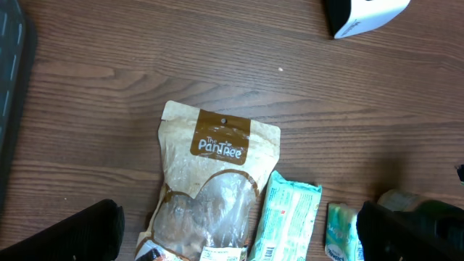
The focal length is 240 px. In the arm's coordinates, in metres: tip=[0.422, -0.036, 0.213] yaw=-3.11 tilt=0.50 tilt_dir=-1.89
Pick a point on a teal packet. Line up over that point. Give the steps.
Teal packet: pixel (292, 200)
Spot straight below the gripper: (202, 161)
Gap right in the image: about 0.115 m
Gap up in the image: about -0.054 m
Image right, in the arm's axes = (cos(yaw), sin(yaw)) = (cos(-3.11), sin(-3.11)) = (-1.000, -0.032)
Image up, in the arm's axes = (-sin(yaw), cos(yaw)) = (0.032, -1.000)
Move = gap right * image right + gap up * image up = 0.115 * (-1.000, -0.032) + (-0.054) * (0.032, -1.000) = (-0.117, 0.050) m
New position = tip + move = (0.422, -0.036) + (-0.117, 0.050) = (0.305, 0.014) m
Length of the move = sqrt((-0.117)^2 + 0.050^2) = 0.127 m
Lined up before the move (within 0.02 m)? 0.127 >= 0.02, so no
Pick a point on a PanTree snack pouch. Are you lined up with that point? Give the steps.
PanTree snack pouch: pixel (221, 148)
Spot straight below the gripper: (202, 161)
Gap right in the image: about 0.022 m
Gap up in the image: about 0.014 m
Image right, in the arm's axes = (cos(yaw), sin(yaw)) = (cos(-3.11), sin(-3.11)) = (-1.000, -0.032)
Image up, in the arm's axes = (-sin(yaw), cos(yaw)) = (0.032, -1.000)
Move = gap right * image right + gap up * image up = 0.022 * (-1.000, -0.032) + 0.014 * (0.032, -1.000) = (-0.022, -0.015) m
New position = tip + move = (0.422, -0.036) + (-0.022, -0.015) = (0.400, -0.051) m
Length of the move = sqrt((-0.022)^2 + (-0.015)^2) = 0.027 m
Lined up (within 0.02 m)? 0.027 >= 0.02, so no
